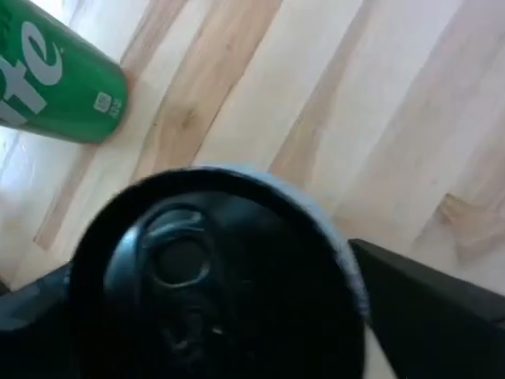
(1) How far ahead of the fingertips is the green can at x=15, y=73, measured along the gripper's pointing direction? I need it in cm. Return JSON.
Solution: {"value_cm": 6.0}
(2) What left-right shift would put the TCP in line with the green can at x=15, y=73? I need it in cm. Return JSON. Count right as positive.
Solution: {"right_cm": -9.4}
